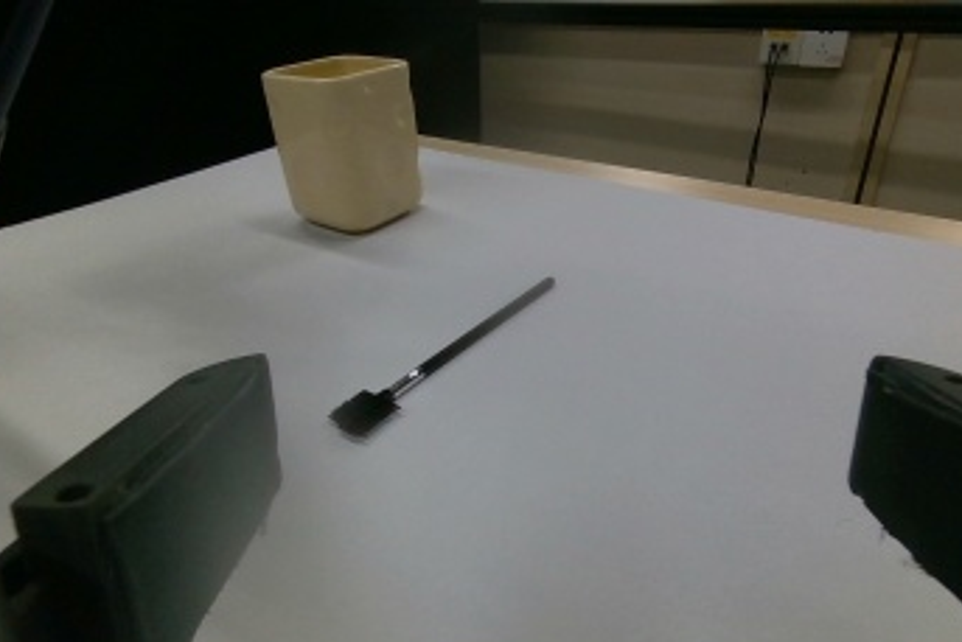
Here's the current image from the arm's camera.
Operator: how wide the cup seen at (337,96) is?
Robot: about 0.099 m
Operator: Give the 3D distance separating the black brush seen at (368,407) and the cup seen at (337,96).
Robot: about 0.227 m
Operator: Can you tell me whether the cup seen at (337,96) or the black brush seen at (368,407) is closer to the camera?
Robot: the black brush
